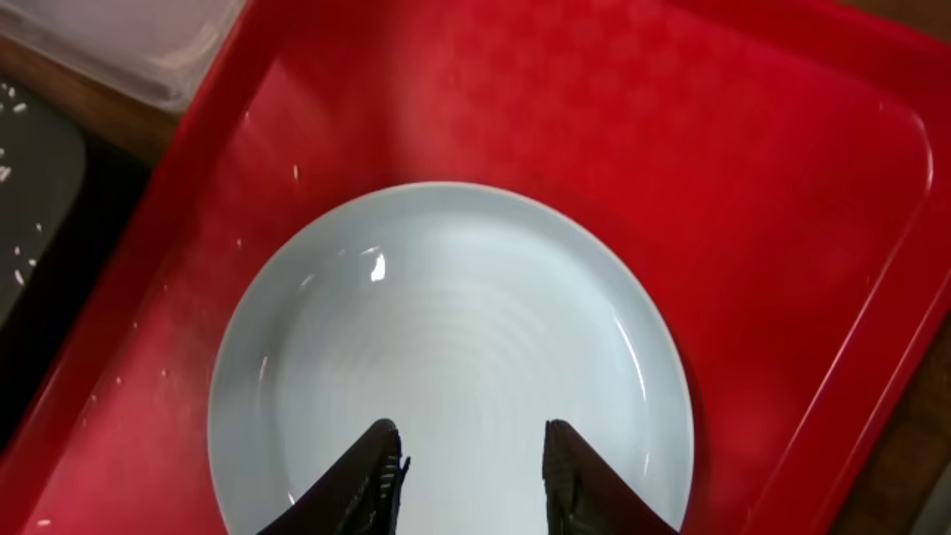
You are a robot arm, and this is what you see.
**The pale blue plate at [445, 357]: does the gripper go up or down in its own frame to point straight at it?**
down

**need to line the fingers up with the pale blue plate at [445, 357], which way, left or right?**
left

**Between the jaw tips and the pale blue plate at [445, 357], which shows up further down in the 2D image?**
the jaw tips

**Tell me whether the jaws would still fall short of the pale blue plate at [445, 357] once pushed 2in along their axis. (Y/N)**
Y

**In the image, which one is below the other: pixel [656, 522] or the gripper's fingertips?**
pixel [656, 522]

